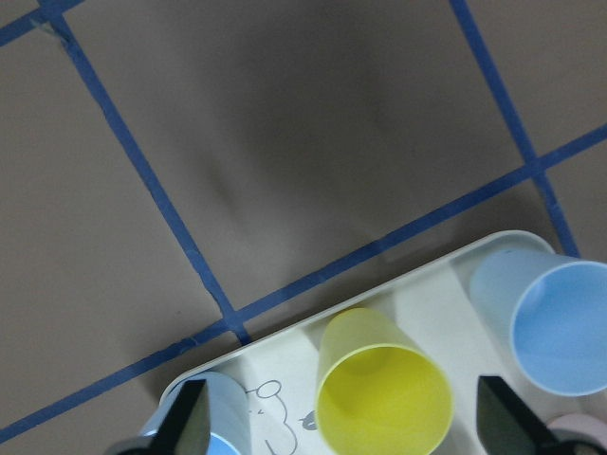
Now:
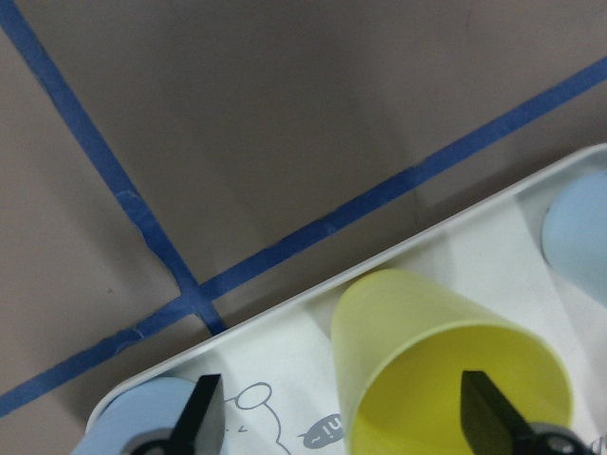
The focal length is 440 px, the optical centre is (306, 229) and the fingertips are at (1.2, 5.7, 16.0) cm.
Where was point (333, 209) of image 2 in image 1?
[323, 266]
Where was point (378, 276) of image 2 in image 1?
[352, 312]
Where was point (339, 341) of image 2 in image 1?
[319, 354]
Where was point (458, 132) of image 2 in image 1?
[409, 218]
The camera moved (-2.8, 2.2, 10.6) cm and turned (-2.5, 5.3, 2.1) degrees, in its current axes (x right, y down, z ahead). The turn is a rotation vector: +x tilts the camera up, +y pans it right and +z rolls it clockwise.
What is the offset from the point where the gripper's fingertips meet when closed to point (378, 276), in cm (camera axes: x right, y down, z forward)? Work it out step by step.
In image 1: (352, 312)
Lens distortion: small
Without the rotation = (352, 312) rotated by (2.5, -5.3, -2.1) degrees = (314, 291)
Disparity in x = 314 − 378 = -64 px
Pixels from centre = 314 − 306 = 8 px
Depth = (focal length × move right − pixels from centre × move ahead) / disparity = (440 × (-2.8) − 8 × 10.6) / (-64) = (-1232 − 84.8) / (-64) = -1316.8 / (-64) = 20.6 cm
Right of the camera = (x − centre x) × depth / focal length = (378 − 306) × 20.6 / 440 = 3.4 cm
Down from the camera = (y − centre y) × depth / focal length = (276 − 229) × 20.6 / 440 = 2.2 cm
Offset = (right, down, depth) − fingertips = (3.4, 2.2, 20.6) − (1.2, 5.7, 16.0) = (2.2, -3.5, 4.6) cm
Between the fingers? no
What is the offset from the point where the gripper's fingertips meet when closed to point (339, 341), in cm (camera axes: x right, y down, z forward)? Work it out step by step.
In image 1: (319, 354)
Lens distortion: small
Without the rotation = (319, 354) rotated by (2.5, -5.3, -2.1) degrees = (283, 334)
Disparity in x = 283 − 339 = -56 px
Pixels from centre = 283 − 306 = -23 px
Depth = (focal length × move right − pixels from centre × move ahead) / disparity = (440 × (-2.8) − (-23) × 10.6) / (-56) = (-1232 − (-243.8)) / (-56) = -988.2 / (-56) = 17.6 cm
Right of the camera = (x − centre x) × depth / focal length = (339 − 306) × 17.6 / 440 = 1.3 cm
Down from the camera = (y − centre y) × depth / focal length = (341 − 229) × 17.6 / 440 = 4.5 cm
Offset = (right, down, depth) − fingertips = (1.3, 4.5, 17.6) − (1.2, 5.7, 16.0) = (0.1, -1.2, 1.6) cm
Between the fingers? no
